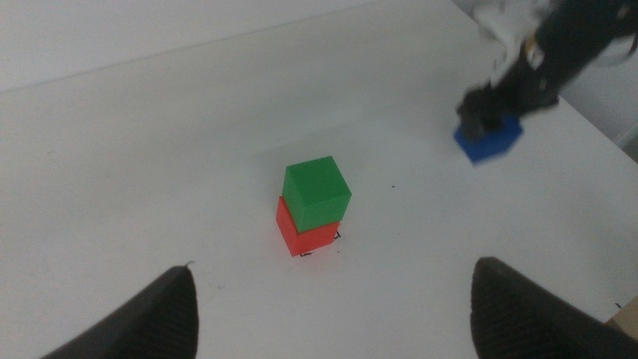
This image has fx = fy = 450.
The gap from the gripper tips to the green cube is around thirty centimetres.
